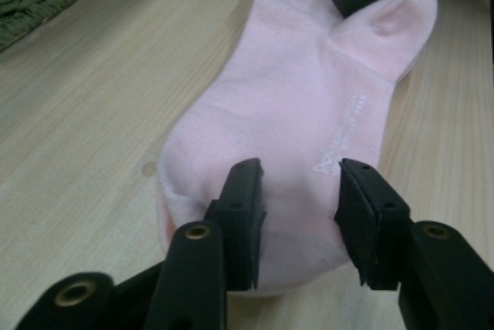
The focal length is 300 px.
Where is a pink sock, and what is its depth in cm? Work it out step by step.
Pixel: (290, 110)
Edge pixels: (201, 95), (378, 159)
Apparent span = √((378 - 201)² + (159 - 95)²) = 188 px
Real span ≈ 7.4 cm
Distance from the camera = focal length · real span / apparent span = 300 · 7.4 / 188 = 11.8 cm
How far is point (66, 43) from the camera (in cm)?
12.9
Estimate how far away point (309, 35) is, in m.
0.150
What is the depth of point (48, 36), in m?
0.129
